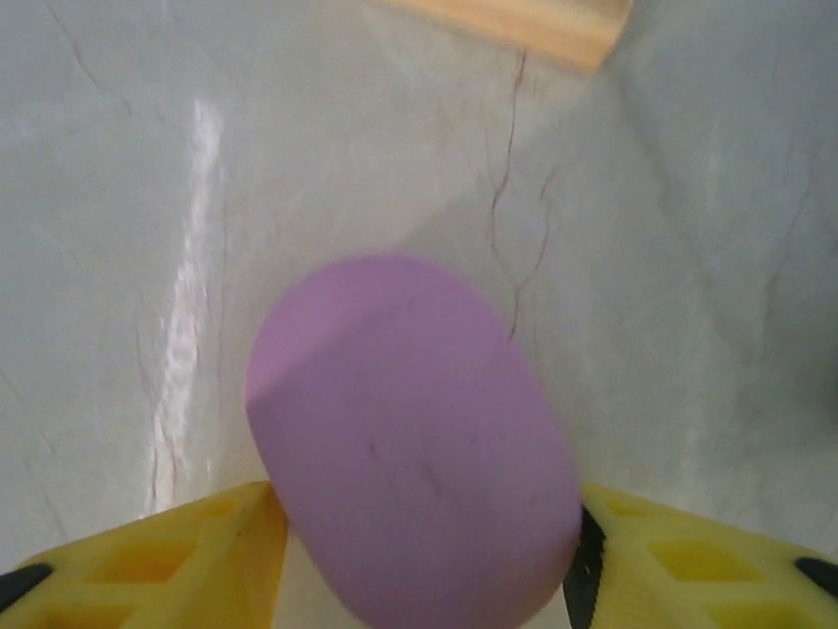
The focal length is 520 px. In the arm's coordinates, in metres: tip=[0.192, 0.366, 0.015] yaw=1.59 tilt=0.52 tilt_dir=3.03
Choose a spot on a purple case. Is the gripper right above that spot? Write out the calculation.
Purple case: at (413, 446)
Going straight down, the gripper lands at: (421, 510)
Gap right in the picture ≈ -0.003 m
Gap up in the picture ≈ 0.016 m
Picture right, in the arm's axes = (cos(yaw), sin(yaw)) = (cos(1.59), sin(1.59)) = (-0.019, 1.000)
Picture up, in the arm's axes = (-sin(yaw), cos(yaw)) = (-1.000, -0.019)
Move = gap right · picture right + gap up · picture up = -0.003 · (-0.019, 1.000) + 0.016 · (-1.000, -0.019) = (-0.016, -0.003) m
Target = tip + move = (0.192, 0.366) + (-0.016, -0.003) = (0.176, 0.363) m
Distance to move = √((-0.016)² + (-0.003)²) = 0.016 m
Lined up (within 0.02 m)? 0.016 < 0.02, so yes
